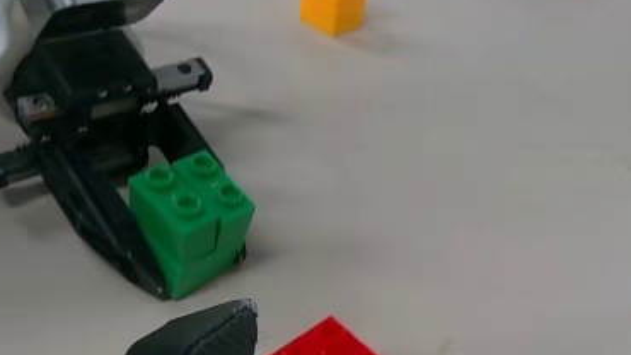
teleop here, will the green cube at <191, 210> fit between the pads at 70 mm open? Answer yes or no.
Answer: Yes
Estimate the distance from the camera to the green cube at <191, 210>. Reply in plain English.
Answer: 229 mm, roughly.
